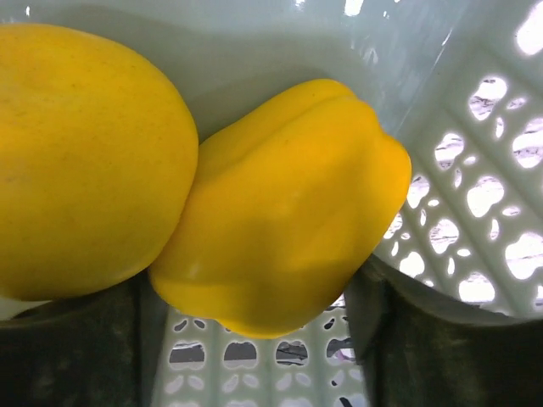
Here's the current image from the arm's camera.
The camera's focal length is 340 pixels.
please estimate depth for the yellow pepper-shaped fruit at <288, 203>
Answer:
9.3 centimetres
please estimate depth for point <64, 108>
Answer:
7.1 centimetres
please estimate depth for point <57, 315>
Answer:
7.1 centimetres
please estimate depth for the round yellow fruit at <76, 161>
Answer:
7.3 centimetres
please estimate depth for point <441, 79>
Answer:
12.1 centimetres
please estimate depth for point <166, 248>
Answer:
9.5 centimetres
